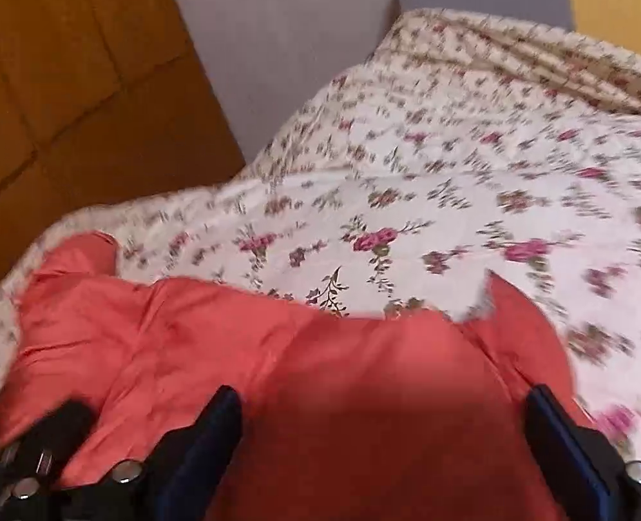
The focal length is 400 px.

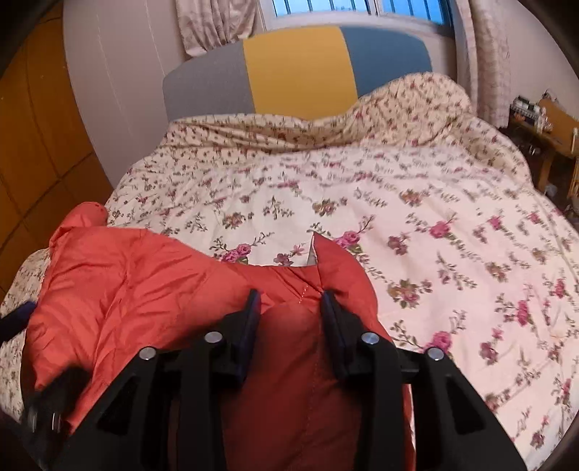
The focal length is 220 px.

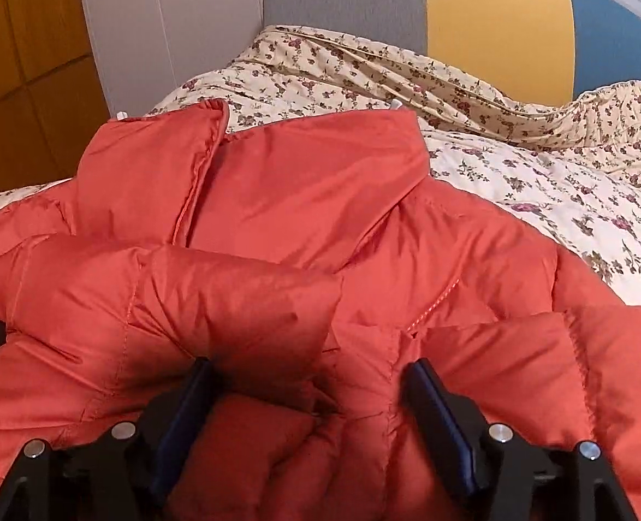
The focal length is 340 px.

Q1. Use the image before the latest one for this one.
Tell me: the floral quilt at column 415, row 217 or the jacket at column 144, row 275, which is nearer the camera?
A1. jacket

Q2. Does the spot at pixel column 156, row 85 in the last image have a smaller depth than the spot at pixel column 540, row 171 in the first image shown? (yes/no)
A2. no

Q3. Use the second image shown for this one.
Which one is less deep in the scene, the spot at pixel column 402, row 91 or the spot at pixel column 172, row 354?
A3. spot at pixel column 172, row 354

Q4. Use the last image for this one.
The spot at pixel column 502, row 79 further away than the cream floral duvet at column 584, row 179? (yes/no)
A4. yes

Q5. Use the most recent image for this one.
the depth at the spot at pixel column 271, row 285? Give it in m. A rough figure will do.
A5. 0.10

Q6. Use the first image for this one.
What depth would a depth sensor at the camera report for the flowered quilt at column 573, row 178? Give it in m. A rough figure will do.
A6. 0.26

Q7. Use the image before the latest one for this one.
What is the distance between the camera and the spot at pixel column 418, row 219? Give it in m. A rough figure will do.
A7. 0.20

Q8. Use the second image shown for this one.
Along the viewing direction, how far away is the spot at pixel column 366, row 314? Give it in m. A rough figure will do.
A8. 0.11

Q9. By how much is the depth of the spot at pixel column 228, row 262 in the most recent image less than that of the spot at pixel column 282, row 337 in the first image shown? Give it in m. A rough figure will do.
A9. 0.04

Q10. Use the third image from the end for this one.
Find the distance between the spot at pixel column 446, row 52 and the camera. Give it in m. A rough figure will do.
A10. 0.72

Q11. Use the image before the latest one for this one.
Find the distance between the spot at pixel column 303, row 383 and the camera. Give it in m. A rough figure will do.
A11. 0.09

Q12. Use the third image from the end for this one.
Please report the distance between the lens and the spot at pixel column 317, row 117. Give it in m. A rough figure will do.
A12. 0.58

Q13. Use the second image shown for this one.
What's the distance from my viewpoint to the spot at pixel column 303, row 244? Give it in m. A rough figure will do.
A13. 0.20

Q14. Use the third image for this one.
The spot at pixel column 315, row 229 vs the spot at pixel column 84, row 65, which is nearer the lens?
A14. spot at pixel column 315, row 229

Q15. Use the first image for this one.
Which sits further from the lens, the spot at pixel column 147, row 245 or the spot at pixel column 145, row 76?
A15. spot at pixel column 145, row 76

